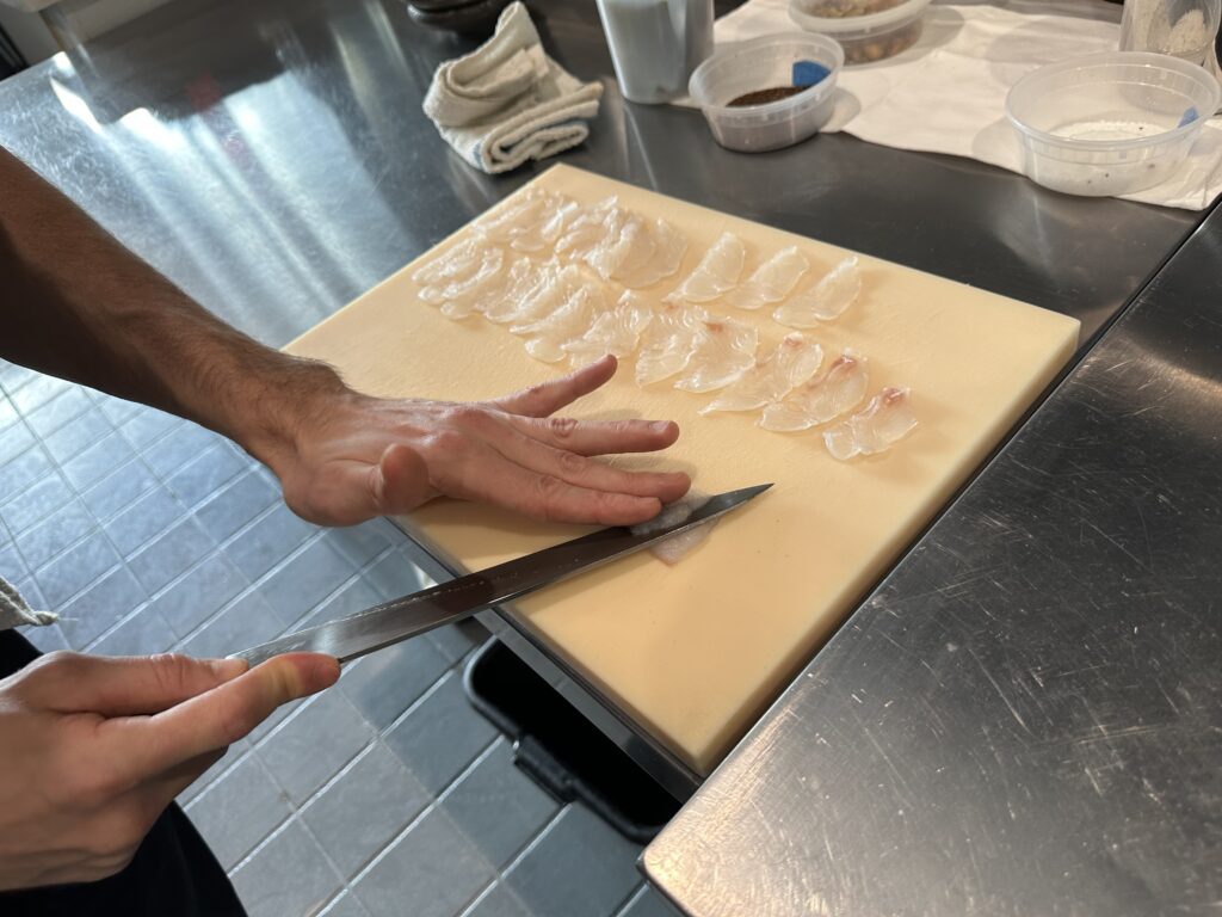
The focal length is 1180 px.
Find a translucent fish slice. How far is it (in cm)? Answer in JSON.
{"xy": [771, 376], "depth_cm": 67.3}
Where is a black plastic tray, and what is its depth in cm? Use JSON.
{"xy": [563, 745], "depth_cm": 84.3}
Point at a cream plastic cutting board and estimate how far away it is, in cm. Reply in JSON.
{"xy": [765, 546], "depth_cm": 60.3}
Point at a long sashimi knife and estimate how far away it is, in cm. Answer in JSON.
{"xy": [482, 588], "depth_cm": 60.9}
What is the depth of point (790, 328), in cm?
70.0
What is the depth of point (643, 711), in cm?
56.4
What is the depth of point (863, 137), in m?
0.836
